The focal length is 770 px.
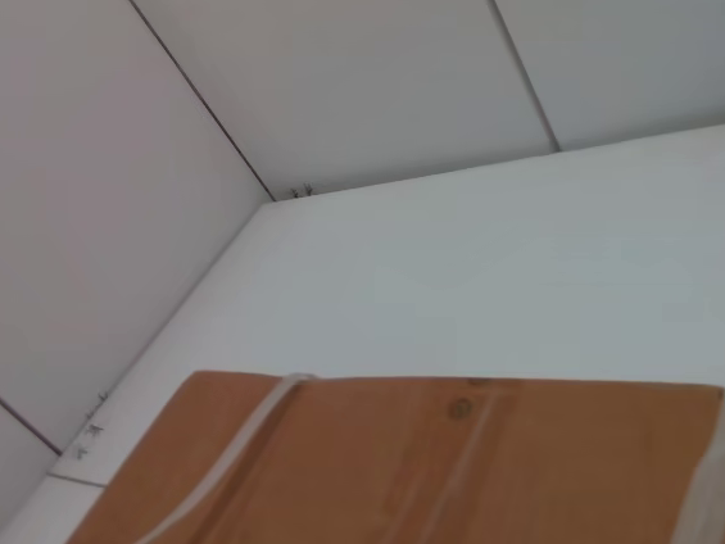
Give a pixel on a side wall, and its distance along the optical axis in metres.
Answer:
(81, 231), 0.756 metres

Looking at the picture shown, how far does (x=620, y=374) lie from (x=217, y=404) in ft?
1.045

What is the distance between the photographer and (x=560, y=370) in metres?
0.462

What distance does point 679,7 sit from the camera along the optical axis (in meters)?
0.536

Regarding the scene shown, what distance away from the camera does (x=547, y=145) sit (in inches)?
26.60

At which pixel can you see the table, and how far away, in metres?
(542, 258), 0.559 metres

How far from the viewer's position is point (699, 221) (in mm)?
499

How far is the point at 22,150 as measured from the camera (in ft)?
2.361

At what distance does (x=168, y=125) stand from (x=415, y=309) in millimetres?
389

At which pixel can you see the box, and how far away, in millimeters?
(477,489), 413 millimeters

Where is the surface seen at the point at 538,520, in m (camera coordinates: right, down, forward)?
(0.086, 0.122, 0.379)

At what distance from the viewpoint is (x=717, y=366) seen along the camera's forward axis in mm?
405

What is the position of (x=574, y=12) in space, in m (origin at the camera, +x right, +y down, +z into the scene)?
(0.156, -0.192, 0.577)

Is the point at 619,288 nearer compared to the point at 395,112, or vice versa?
the point at 619,288

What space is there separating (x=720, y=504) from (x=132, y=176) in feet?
2.086

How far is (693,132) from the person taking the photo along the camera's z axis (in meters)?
0.582

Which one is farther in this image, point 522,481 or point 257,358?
point 257,358

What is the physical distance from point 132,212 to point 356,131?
0.241 meters

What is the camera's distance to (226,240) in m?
0.888
